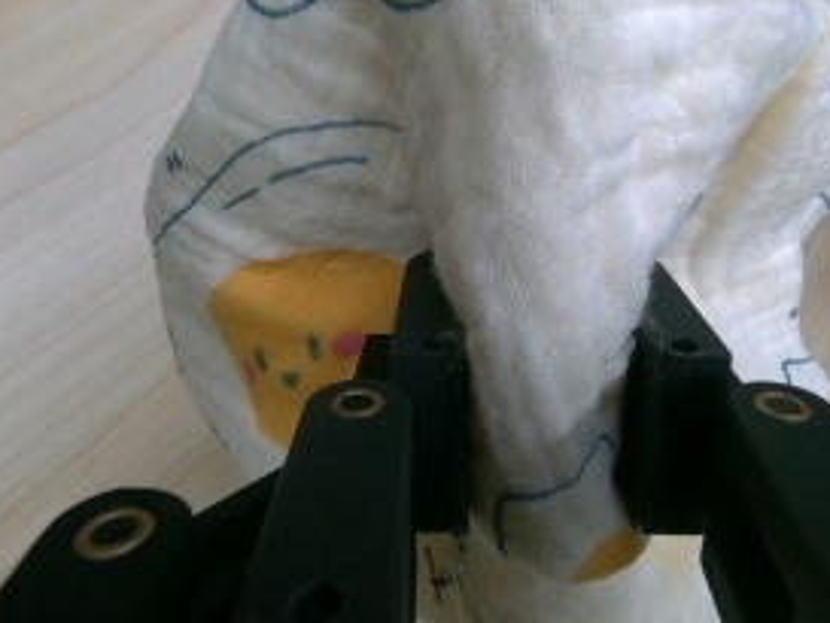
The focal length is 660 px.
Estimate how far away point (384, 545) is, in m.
0.052
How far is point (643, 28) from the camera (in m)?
0.071
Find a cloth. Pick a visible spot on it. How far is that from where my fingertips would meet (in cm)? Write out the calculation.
Where the fingertips would meet: at (531, 296), depth ≈ 11.2 cm
Cloth: at (545, 83), depth ≈ 7.1 cm
Forward = object depth - fingertip depth = 7.1 - 11.2 = -4.1 cm
Right of the fingertips ≈ -0.2 cm
Down from the fingertips ≈ -2.5 cm
Total distance = sqrt(forward^2 + right^2 + down^2) = sqrt((-4.1)^2 + (-0.2)^2 + (-2.5)^2) = 4.8 cm
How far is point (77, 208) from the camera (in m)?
0.190
